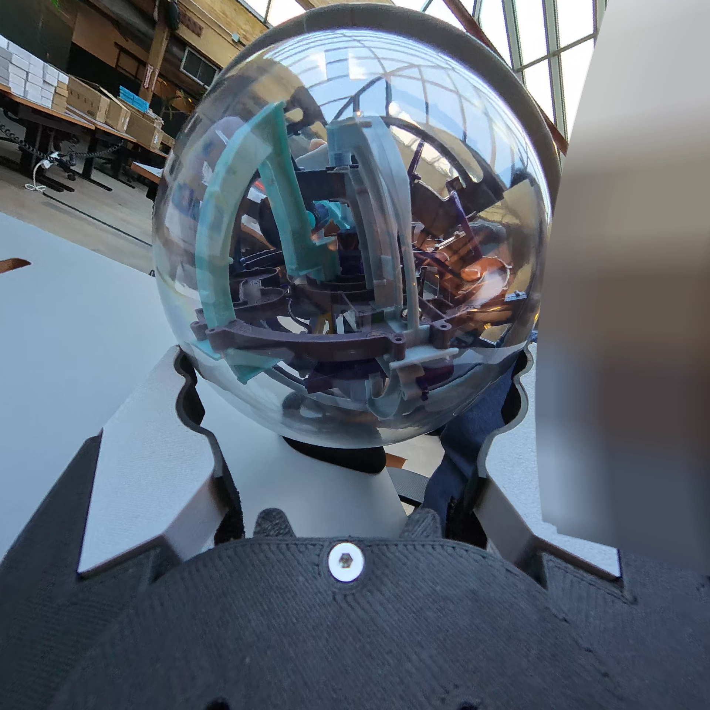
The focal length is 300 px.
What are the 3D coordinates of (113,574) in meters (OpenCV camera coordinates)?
(-0.043, 0.039, 0.053)

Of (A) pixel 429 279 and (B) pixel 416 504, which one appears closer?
(A) pixel 429 279

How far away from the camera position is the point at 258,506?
0.308m

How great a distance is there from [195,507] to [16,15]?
335.43 inches

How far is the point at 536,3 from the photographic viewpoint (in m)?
4.443

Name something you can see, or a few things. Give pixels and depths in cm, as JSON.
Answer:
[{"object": "maze ball", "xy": [349, 246], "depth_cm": 8.8}, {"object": "white table", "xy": [57, 326], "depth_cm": 37.0}]

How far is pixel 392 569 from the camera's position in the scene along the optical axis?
4.9cm

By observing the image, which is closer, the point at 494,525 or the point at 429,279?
the point at 494,525

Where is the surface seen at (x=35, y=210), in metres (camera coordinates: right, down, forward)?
(-2.579, -1.163, 2.406)

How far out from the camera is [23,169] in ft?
9.537

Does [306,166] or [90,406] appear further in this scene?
[90,406]

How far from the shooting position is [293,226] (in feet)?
0.288

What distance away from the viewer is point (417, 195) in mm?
88

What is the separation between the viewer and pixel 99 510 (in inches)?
2.44

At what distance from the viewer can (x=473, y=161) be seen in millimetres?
90

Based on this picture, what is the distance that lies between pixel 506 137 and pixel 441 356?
0.070 m

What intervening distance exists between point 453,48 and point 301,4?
4855 mm

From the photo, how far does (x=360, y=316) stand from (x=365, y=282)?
0.034 ft
